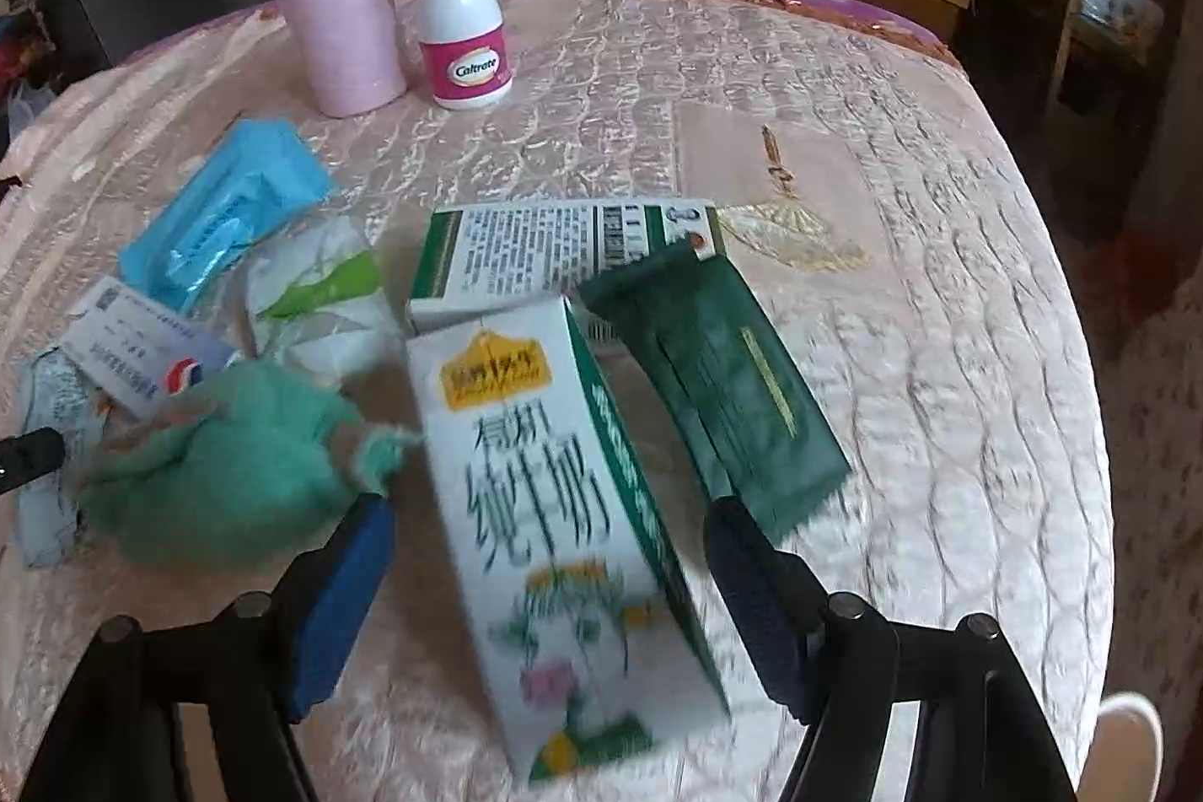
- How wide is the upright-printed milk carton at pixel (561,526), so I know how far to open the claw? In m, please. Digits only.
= 0.05
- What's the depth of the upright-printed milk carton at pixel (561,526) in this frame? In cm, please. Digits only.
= 11
